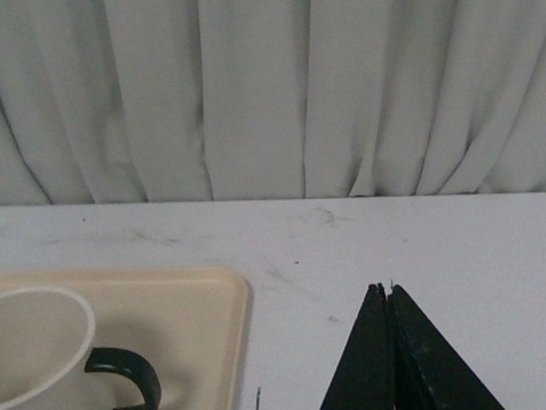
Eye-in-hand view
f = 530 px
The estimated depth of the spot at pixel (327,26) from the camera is 43.3 centimetres.
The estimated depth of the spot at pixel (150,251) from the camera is 52.0 centimetres.
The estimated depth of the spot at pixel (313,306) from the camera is 45.1 centimetres.
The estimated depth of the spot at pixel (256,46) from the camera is 45.3 centimetres.
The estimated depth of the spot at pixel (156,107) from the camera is 49.6 centimetres.
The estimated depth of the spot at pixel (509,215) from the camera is 53.5 centimetres.
